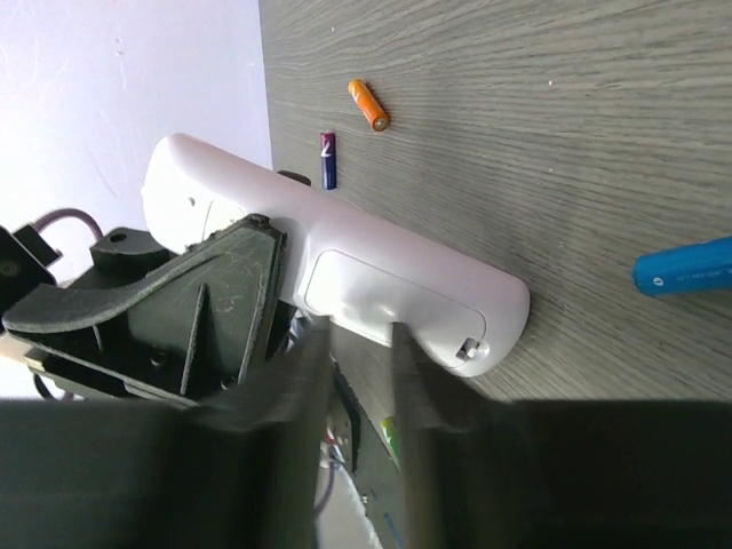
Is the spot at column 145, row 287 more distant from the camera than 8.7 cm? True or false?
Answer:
true
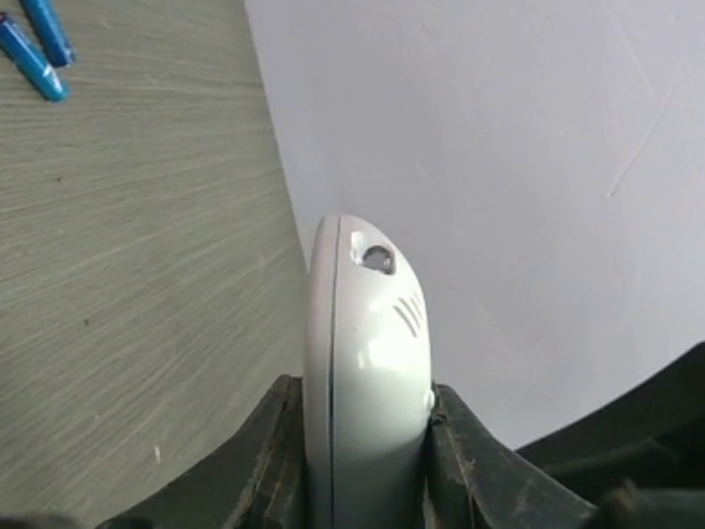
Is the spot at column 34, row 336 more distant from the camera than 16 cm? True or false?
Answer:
true
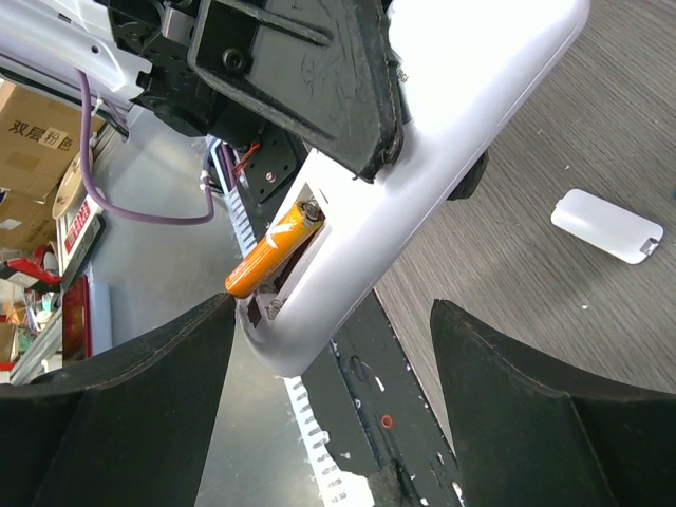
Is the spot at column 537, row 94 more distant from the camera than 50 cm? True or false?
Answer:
false
